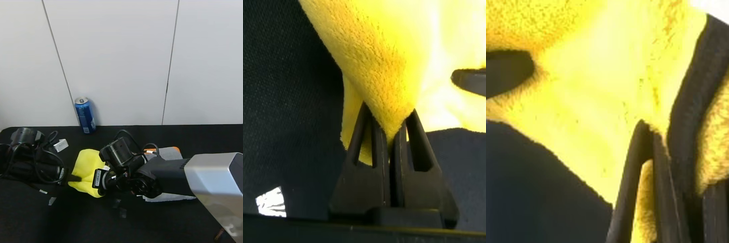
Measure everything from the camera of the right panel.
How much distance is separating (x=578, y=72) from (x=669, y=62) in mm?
45

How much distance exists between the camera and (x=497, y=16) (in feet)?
0.451

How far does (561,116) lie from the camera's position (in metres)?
0.138

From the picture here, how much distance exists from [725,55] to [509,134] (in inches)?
6.49

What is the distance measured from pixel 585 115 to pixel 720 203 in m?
0.059

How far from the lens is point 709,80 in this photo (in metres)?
0.083

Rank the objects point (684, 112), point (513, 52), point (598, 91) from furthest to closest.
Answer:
point (513, 52)
point (598, 91)
point (684, 112)

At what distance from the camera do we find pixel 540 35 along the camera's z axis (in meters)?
0.139

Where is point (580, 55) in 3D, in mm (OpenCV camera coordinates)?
(-8, -20, 132)

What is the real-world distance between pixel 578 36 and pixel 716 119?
6.0 cm

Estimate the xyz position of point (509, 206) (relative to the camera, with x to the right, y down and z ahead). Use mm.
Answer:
(-53, 46, 239)

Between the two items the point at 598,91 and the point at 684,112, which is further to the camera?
the point at 598,91

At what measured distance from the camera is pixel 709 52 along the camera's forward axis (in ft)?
0.272

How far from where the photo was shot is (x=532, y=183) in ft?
0.731

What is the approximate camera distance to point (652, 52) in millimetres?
97

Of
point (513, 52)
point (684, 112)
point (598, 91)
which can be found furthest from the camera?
point (513, 52)

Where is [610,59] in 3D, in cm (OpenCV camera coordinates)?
(0.1, -1.7, 11.9)

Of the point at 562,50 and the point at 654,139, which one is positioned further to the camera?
the point at 562,50

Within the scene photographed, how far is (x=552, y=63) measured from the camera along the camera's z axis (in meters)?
0.141

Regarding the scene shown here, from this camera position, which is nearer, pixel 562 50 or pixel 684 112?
pixel 684 112

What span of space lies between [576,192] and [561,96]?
0.076 meters

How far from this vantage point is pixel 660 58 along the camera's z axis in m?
0.096
